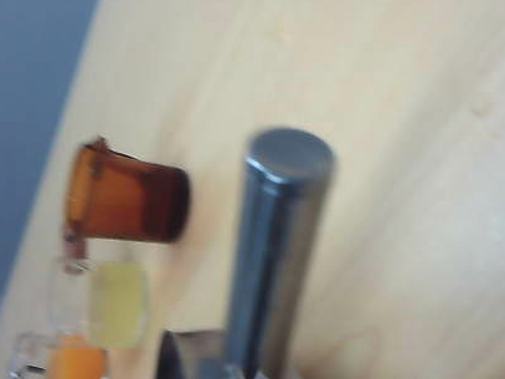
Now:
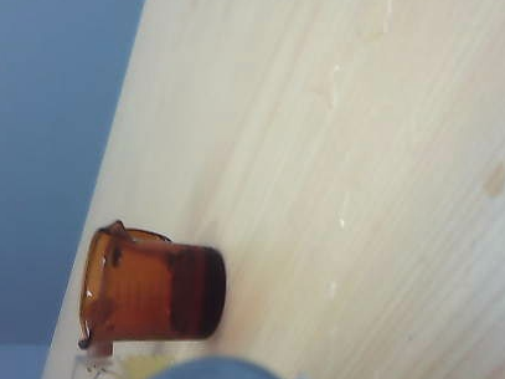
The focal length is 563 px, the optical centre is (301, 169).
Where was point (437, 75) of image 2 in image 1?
[361, 26]
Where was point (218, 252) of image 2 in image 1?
[184, 172]
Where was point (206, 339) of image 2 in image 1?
[171, 244]
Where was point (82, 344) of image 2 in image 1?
[70, 238]
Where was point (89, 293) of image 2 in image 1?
[75, 200]
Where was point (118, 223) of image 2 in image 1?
[102, 140]
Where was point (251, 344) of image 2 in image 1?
[210, 244]
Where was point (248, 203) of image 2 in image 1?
[212, 130]
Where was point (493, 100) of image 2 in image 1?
[396, 45]
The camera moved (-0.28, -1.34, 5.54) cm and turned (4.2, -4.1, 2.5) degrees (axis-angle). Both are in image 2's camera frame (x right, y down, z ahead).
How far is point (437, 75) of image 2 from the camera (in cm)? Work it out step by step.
Same point in image 1: (361, 26)
Lens distortion: small
Without the rotation = (361, 26) rotated by (-4.2, 4.1, -2.5) degrees = (395, 65)
Parallax in x = 395 − 437 = -42 px
Pixels from centre = 395 − 301 = 94 px
Depth = (focal length × move right − pixels from centre × move ahead) / parallax = (563 × (-0.28) − 94 × 5.54) / (-42) = (-157.64 − 520.76) / (-42) = -678.4 / (-42) = 16.2 cm
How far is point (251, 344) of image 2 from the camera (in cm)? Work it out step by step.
Same point in image 1: (210, 244)
Lens distortion: small
Without the rotation = (210, 244) rotated by (-4.2, 4.1, -2.5) degrees = (254, 289)
Parallax in y = 289 − 344 = -55 px
Pixels from centre = 289 − 169 = 120 px
Depth = (focal length × move down − pixels from centre × move ahead) / parallax = (563 × (-1.34) − 120 × 5.54) / (-55) = (-754.42 − 664.8) / (-55) = -1419.22 / (-55) = 25.8 cm
